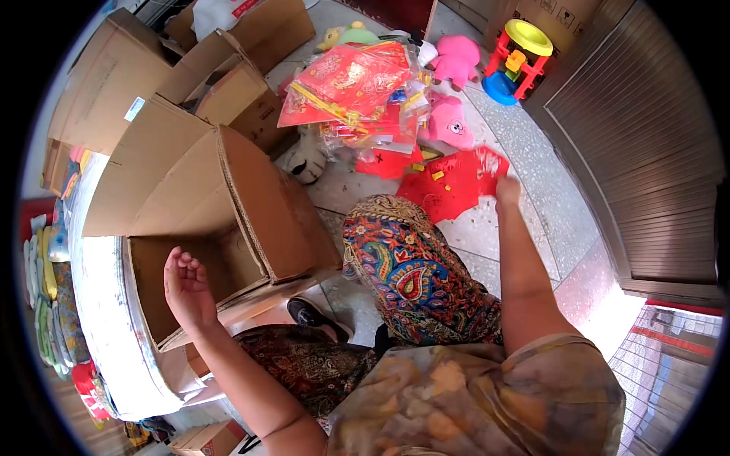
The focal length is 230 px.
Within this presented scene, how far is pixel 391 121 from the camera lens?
0.50m

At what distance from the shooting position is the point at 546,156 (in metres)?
0.69

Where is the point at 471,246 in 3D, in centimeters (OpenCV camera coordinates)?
(29.5, 3.1, 69.0)

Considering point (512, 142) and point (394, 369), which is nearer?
point (394, 369)

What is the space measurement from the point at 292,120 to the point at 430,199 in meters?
0.44

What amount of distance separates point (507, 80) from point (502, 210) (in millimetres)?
693

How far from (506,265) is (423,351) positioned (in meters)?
0.19

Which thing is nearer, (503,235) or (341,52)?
(503,235)

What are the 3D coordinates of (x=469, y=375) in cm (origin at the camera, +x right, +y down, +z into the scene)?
(9.8, 14.7, 20.4)

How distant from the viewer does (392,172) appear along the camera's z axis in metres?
0.60

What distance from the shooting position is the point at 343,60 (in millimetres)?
446

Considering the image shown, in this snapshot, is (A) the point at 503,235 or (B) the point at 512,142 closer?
(A) the point at 503,235

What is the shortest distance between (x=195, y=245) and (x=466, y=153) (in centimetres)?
106.7

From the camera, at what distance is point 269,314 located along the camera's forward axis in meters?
0.71

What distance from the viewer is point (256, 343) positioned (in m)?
0.32

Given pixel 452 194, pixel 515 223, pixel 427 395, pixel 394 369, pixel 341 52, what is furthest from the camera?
pixel 452 194

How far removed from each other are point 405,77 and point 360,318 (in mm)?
663

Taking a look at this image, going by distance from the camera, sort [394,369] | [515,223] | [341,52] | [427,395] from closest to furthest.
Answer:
[427,395], [394,369], [515,223], [341,52]

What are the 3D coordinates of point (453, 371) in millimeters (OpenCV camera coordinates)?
(80, 141, 207)

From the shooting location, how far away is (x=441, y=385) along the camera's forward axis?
0.20m

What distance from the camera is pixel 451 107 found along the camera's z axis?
0.63 m

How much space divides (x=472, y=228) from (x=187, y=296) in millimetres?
728

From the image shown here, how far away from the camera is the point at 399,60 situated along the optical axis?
43.7cm
